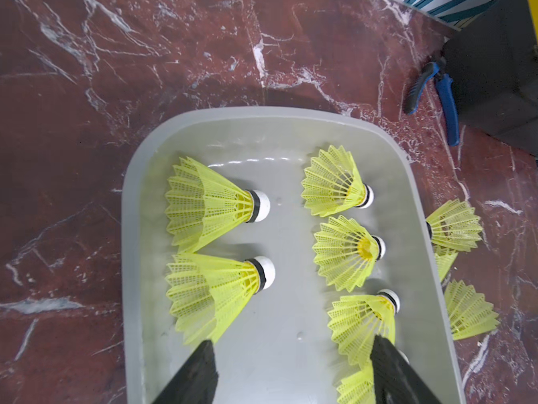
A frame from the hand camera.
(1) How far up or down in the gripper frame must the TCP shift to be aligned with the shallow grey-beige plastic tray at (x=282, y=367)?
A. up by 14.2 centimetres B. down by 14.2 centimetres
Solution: B. down by 14.2 centimetres
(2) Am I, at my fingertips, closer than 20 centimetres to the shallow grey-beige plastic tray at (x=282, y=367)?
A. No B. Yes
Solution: B. Yes
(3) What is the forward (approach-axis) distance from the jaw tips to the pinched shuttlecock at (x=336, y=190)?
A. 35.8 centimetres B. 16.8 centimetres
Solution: B. 16.8 centimetres
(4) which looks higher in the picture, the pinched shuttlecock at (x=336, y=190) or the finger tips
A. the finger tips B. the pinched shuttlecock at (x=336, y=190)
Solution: B. the pinched shuttlecock at (x=336, y=190)
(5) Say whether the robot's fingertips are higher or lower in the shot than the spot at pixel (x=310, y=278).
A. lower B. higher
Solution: A. lower
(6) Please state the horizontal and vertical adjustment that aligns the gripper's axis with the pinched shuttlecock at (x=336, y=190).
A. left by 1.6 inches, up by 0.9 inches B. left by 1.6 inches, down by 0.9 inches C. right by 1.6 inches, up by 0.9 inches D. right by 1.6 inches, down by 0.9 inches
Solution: D. right by 1.6 inches, down by 0.9 inches
